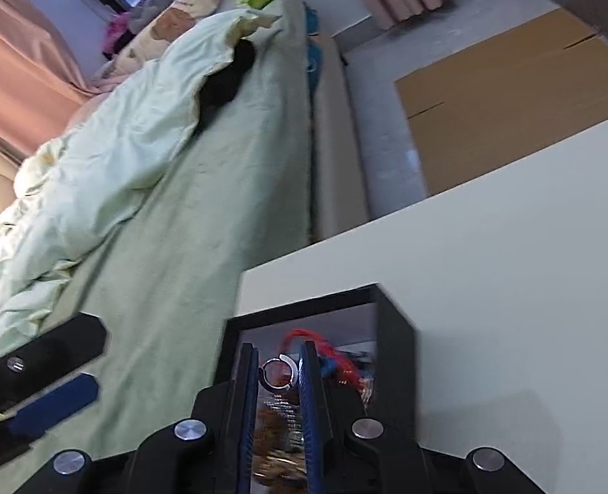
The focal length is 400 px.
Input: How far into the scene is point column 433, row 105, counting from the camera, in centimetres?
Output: 105.7
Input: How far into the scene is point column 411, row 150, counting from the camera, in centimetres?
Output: 101.2
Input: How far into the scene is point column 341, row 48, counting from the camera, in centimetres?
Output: 157.4
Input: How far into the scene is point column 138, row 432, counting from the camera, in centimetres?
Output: 32.3
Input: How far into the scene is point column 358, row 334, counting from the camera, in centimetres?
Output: 22.7
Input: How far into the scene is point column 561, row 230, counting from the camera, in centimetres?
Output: 20.0
